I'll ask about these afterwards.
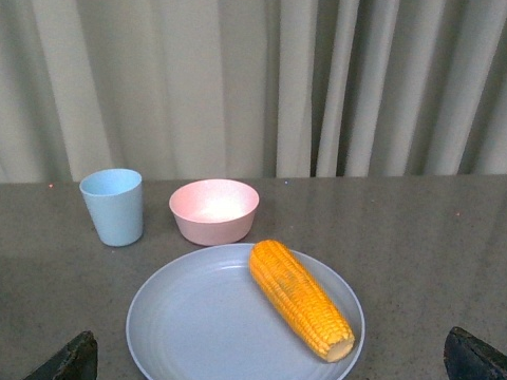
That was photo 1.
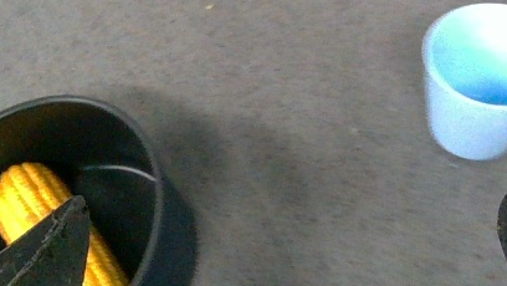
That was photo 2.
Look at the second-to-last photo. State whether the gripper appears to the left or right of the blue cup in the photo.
right

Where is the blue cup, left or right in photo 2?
right

